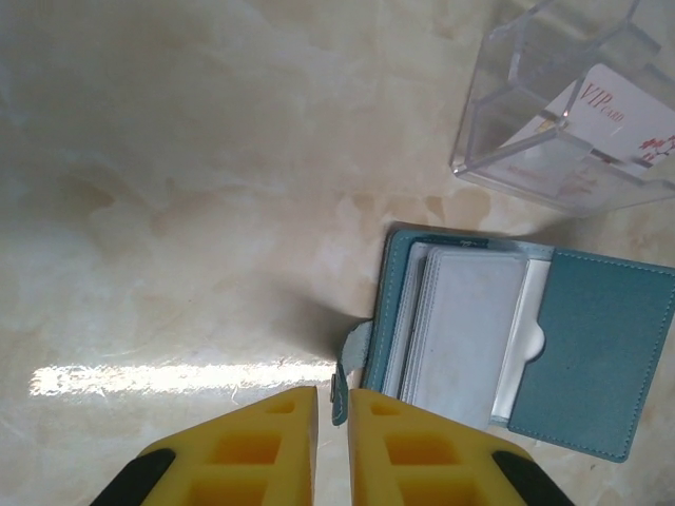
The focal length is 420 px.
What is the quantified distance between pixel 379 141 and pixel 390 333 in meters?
0.082

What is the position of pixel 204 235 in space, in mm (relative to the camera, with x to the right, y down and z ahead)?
(-43, -7, 143)

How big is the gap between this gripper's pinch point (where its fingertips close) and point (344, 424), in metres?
0.106

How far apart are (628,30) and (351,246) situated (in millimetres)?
191

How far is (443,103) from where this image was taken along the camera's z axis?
0.570 ft

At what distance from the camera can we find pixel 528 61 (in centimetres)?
18.9

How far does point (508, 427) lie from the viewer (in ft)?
0.747

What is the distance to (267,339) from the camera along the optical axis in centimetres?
16.3

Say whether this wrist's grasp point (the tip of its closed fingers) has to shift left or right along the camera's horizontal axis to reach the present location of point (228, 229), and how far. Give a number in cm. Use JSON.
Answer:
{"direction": "left", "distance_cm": 3.7}

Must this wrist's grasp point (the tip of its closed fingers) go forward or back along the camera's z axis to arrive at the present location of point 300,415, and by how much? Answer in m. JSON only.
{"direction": "back", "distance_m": 0.017}

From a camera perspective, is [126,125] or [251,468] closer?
[251,468]

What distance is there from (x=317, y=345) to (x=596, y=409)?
0.503ft

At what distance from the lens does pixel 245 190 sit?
14.5cm

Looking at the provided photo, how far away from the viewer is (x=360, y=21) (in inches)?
5.88

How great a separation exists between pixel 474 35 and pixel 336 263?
0.112 metres

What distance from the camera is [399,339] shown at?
0.599 ft

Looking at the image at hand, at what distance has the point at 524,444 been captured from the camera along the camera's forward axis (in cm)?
26.1

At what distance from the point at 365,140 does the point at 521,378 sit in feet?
0.508

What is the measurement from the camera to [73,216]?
0.124 metres

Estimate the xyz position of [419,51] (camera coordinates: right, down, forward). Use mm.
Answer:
(35, -81, 163)

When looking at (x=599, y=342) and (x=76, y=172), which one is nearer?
(x=76, y=172)

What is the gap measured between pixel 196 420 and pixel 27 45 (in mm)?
131

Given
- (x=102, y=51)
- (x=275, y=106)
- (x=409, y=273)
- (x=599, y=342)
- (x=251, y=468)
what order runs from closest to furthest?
(x=251, y=468) → (x=102, y=51) → (x=275, y=106) → (x=409, y=273) → (x=599, y=342)

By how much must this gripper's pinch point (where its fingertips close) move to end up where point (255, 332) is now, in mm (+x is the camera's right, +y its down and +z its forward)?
(-30, -5, 66)

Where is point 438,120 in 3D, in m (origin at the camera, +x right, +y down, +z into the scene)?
(0.045, -0.057, 0.175)

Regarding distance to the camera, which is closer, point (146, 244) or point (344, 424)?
point (146, 244)

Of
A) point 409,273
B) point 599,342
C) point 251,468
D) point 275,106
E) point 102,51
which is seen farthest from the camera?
point 599,342
